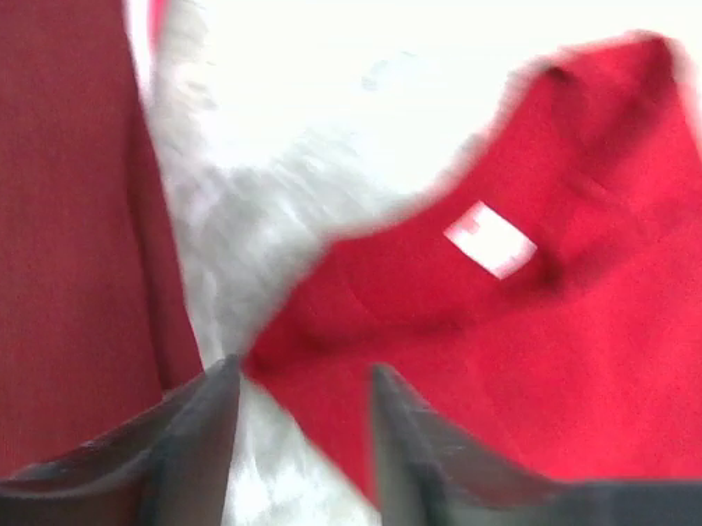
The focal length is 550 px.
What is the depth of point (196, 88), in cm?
21.7
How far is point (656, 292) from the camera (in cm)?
30.5
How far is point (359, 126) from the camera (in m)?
0.240
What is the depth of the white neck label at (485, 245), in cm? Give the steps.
True span ~ 2.6 cm
Edge pixels: (474, 261), (505, 220)
Span in pixels = sqrt((505 - 474)**2 + (261 - 220)**2) = 51 px
Distance = focal length * true span / span in pixels = 550 * 2.6 / 51 = 28.0 cm
